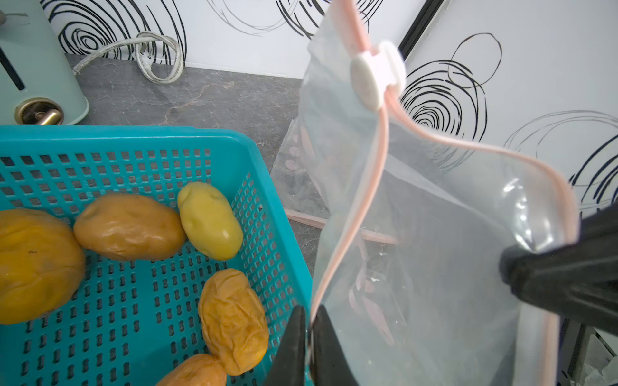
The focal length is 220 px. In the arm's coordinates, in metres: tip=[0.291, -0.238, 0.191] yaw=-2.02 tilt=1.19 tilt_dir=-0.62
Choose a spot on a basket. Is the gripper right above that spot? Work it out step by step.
Basket: pixel (100, 137)
Spot straight below the gripper: (245, 351)
Error right in the image ≈ -0.164 m
Error up in the image ≈ 0.137 m
Image right, in the arm's axes = (cos(yaw), sin(yaw)) = (cos(-2.02), sin(-2.02)) = (-0.434, -0.901)
Image up, in the arm's axes = (-sin(yaw), cos(yaw)) = (0.901, -0.434)
Move = error right · image right + error up · image up = -0.164 · (-0.434, -0.901) + 0.137 · (0.901, -0.434) = (0.195, 0.088) m
Target = tip + move = (0.291, -0.238) + (0.195, 0.088) = (0.486, -0.150) m
Distance to move = √(0.195² + 0.088²) = 0.214 m
Lined up (within 0.02 m)? 0.214 ≥ 0.02, so no
